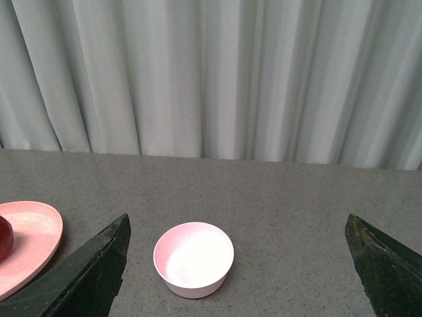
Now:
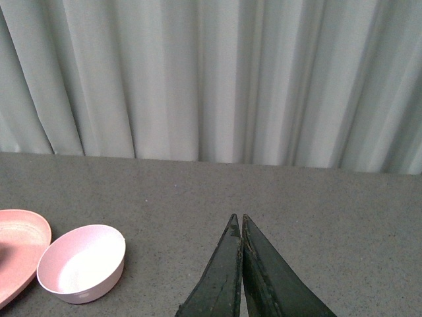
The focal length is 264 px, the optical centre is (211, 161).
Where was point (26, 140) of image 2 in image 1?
[36, 137]
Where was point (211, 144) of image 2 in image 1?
[214, 142]
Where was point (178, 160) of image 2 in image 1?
[181, 156]
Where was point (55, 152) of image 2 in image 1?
[63, 150]
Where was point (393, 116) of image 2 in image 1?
[389, 113]
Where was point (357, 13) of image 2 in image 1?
[353, 14]
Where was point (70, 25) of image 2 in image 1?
[79, 27]
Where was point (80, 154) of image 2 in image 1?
[87, 151]
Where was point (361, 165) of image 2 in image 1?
[358, 161]
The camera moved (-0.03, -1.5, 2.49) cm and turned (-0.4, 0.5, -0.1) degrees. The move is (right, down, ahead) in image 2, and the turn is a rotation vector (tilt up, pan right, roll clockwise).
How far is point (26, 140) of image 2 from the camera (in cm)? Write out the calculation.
In image 1: (36, 137)
Lens distortion: small
With the camera's turn undone = (36, 137) rotated by (0.4, -0.5, 0.1) degrees = (33, 135)
Parallax in x = 33 - 26 = 7 px, too small to triangulate
Depth ≈ 70.9 cm
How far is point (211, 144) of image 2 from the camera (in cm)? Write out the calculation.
In image 1: (214, 142)
Lens distortion: small
With the camera's turn undone = (214, 142) rotated by (0.4, -0.5, 0.1) degrees = (212, 140)
Parallax in y = 140 - 144 = -4 px, too small to triangulate
Depth ≈ 71.1 cm
